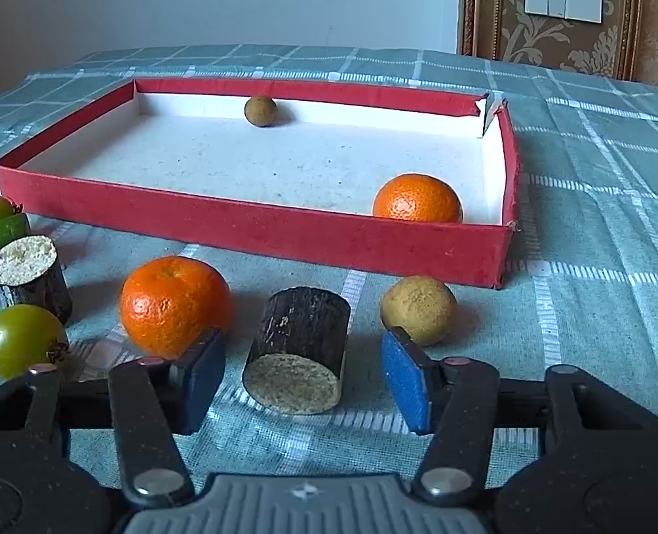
Q1. At which pixel can you see a tan round fruit, and how far away, in millimetres?
A1. [419, 310], 184 mm

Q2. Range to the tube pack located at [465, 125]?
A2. I don't see a tube pack.

Q3. Point to a small brown fruit, then give the depth in millimetres.
A3. [261, 110], 366 mm

